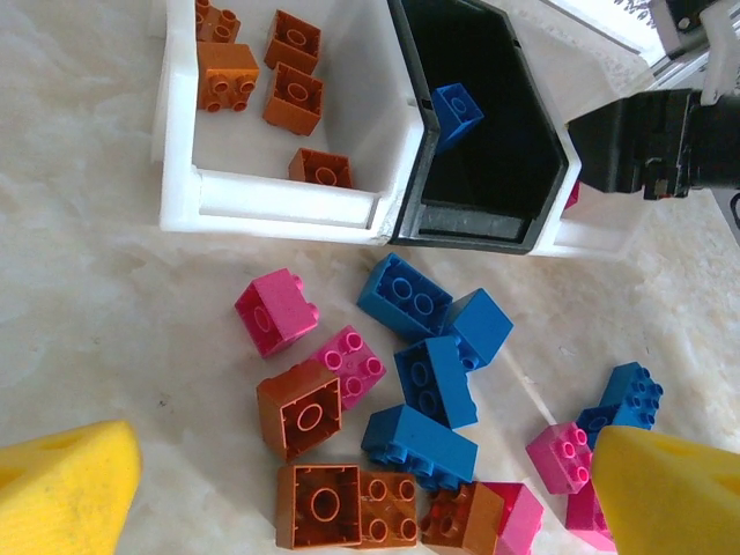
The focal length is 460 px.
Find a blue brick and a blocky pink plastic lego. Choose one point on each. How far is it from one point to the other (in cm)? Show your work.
Blue brick: pixel (399, 297), depth ≈ 25.5 cm
Blocky pink plastic lego: pixel (273, 309), depth ≈ 20.4 cm
Gap across the image ≈ 6.1 cm
Depth gap = 25.5 - 20.4 = 5.1 cm
Distance = √(gap across the image² + depth gap²) = √(6.1² + 5.1²) = 8.0 cm
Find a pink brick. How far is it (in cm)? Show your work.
Location: (345, 353)
Edges: (328, 342), (367, 392)
Size in the image = √((367 - 328)² + (392 - 342)²) = 63 px
True size ≈ 3.2 cm
Depth = focal length × true size / size in the image = 460 × 3.2 / 63 = 23.4 cm
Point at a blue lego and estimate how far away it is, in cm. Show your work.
Location: (405, 439)
Edges: (369, 421), (472, 478)
Size in the image = √((472 - 369)² + (478 - 421)²) = 118 px
True size ≈ 5.7 cm
Depth = focal length × true size / size in the image = 460 × 5.7 / 118 = 22.2 cm
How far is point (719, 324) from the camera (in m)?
0.49
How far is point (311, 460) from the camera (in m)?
0.22
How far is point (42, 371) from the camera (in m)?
0.18
